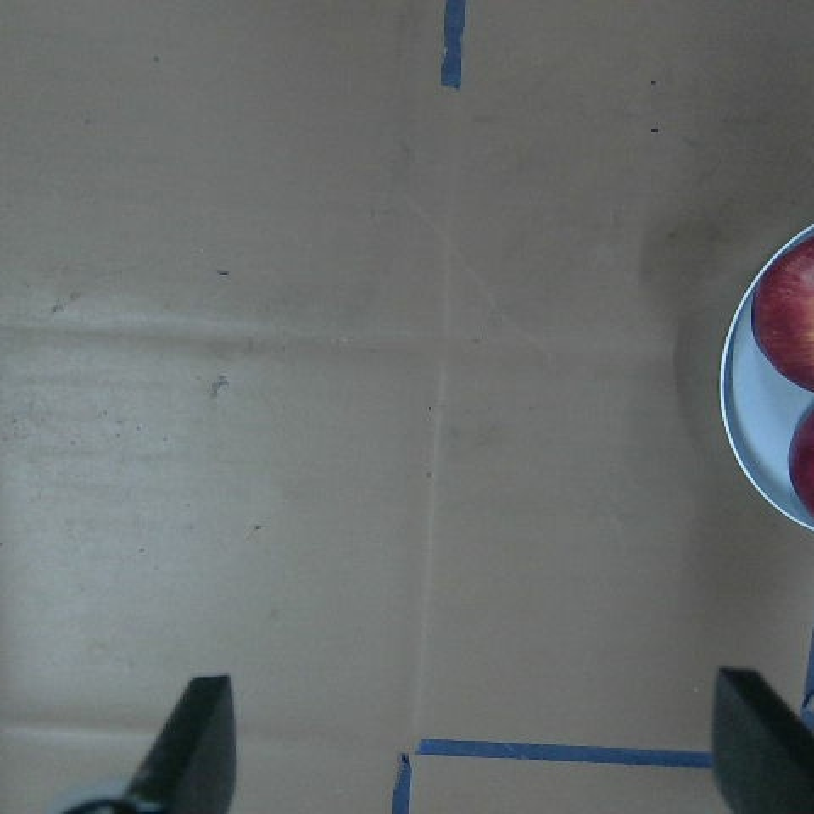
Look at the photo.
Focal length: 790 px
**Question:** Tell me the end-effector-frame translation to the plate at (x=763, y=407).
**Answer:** Right by 17.5 cm, up by 3.1 cm, forward by 26.7 cm

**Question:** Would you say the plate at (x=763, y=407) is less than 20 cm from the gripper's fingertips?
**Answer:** No

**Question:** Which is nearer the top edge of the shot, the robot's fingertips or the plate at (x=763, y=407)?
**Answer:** The plate at (x=763, y=407)

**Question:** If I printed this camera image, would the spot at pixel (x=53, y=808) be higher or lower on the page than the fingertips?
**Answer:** Lower

